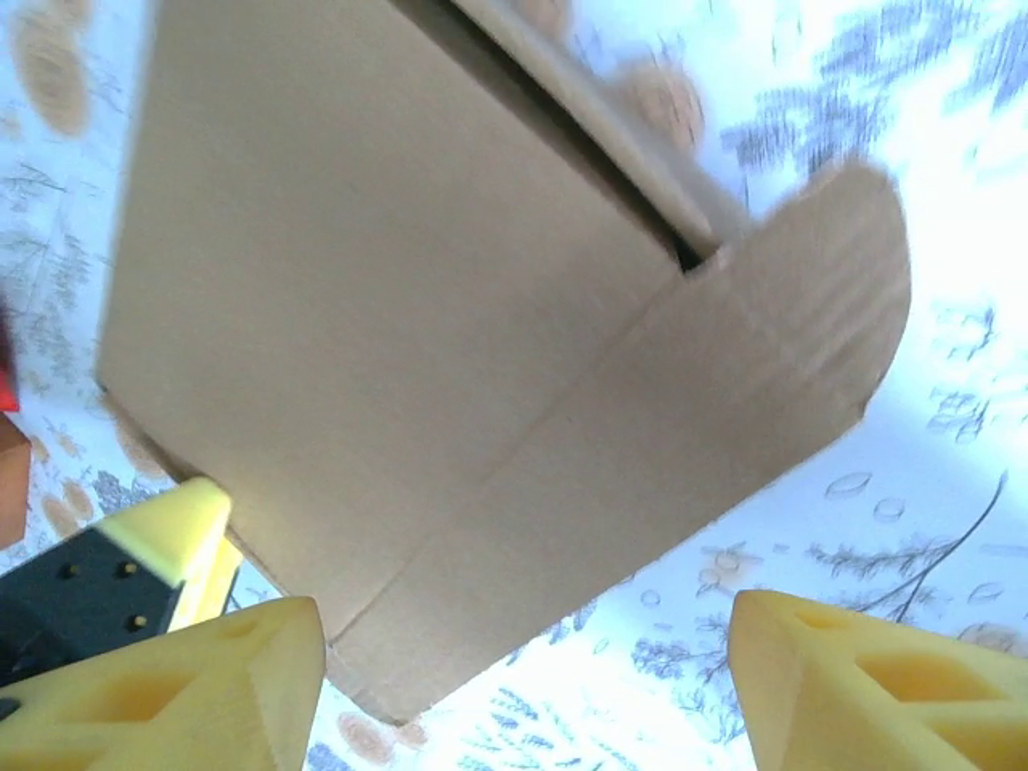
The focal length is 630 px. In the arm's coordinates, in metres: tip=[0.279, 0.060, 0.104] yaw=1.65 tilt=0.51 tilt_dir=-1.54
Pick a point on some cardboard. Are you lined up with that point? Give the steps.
Cardboard: at (405, 314)
Going straight down, the gripper lands at: (648, 452)
Offset right in the picture ≈ -0.063 m
Offset up in the picture ≈ 0.024 m
Picture right, in the arm's axes = (cos(yaw), sin(yaw)) = (cos(1.65), sin(1.65)) = (-0.079, 0.997)
Picture up, in the arm's axes = (-sin(yaw), cos(yaw)) = (-0.997, -0.079)
Move = offset right × picture right + offset up × picture up = -0.063 × (-0.079, 0.997) + 0.024 × (-0.997, -0.079) = (-0.019, -0.065) m
New position = tip + move = (0.279, 0.060) + (-0.019, -0.065) = (0.260, -0.005) m
Distance to move = √((-0.019)² + (-0.065)²) = 0.068 m
Lined up (within 0.02 m)? 0.068 ≥ 0.02, so no
